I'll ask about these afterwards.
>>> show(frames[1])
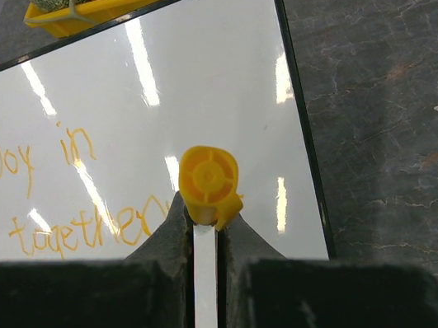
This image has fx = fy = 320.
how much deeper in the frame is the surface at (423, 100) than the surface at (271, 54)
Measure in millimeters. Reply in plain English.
The offset in depth of the surface at (423, 100) relative to the surface at (271, 54) is 89 mm.
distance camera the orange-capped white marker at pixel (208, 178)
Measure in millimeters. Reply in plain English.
Along the camera's viewing axis, the orange-capped white marker at pixel (208, 178) is 75 mm out.
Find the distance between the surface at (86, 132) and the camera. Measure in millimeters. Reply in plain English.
The surface at (86, 132) sits 281 mm from the camera.
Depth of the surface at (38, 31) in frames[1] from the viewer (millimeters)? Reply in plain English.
The depth of the surface at (38, 31) in frames[1] is 653 mm.
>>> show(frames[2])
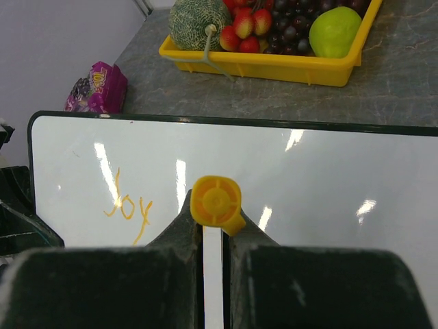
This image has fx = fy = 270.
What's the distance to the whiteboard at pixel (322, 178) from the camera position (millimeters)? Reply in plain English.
The depth of the whiteboard at pixel (322, 178) is 186 mm.
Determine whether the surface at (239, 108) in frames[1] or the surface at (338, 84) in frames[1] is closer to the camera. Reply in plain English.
Of the surface at (338, 84) in frames[1] and the surface at (239, 108) in frames[1], the one nearer the lens is the surface at (239, 108) in frames[1].
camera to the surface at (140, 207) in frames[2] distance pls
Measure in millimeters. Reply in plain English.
The surface at (140, 207) in frames[2] lies at roughly 252 mm from the camera.
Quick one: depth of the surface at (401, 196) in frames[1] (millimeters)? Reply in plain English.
The camera sees the surface at (401, 196) in frames[1] at a depth of 301 mm.
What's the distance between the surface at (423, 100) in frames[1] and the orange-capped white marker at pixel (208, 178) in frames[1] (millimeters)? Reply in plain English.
The real-world distance between the surface at (423, 100) in frames[1] and the orange-capped white marker at pixel (208, 178) in frames[1] is approximately 325 mm.
